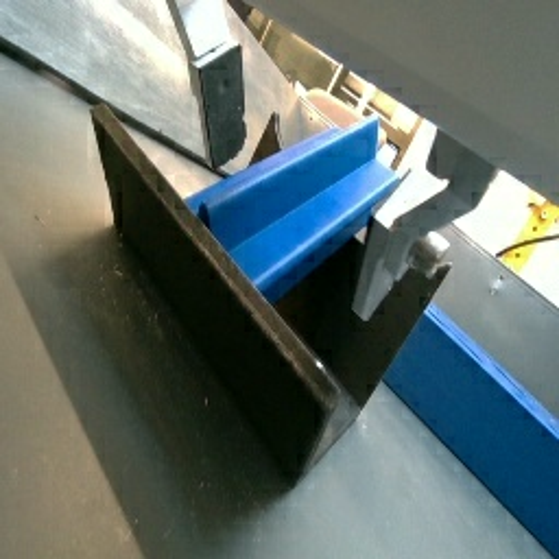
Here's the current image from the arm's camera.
Operator: Distance of the surface at [252, 129] relative to the surface at [210, 103]?
Robot: about 14.6 inches
Operator: Could you estimate how far the surface at [210, 103] is from the camera?
Robot: about 5.8 inches
Operator: Find the distance between the surface at [555, 398] and the camera.
Robot: about 18.5 inches
